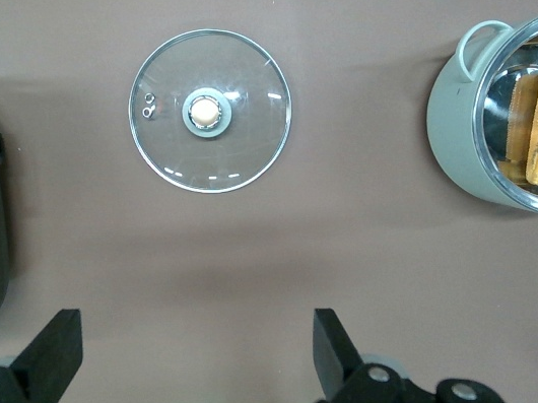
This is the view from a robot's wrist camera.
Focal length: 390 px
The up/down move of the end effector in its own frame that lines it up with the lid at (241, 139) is 68 millimetres up.
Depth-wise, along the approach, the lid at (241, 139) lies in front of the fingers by 433 millimetres.
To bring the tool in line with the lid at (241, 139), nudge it right.
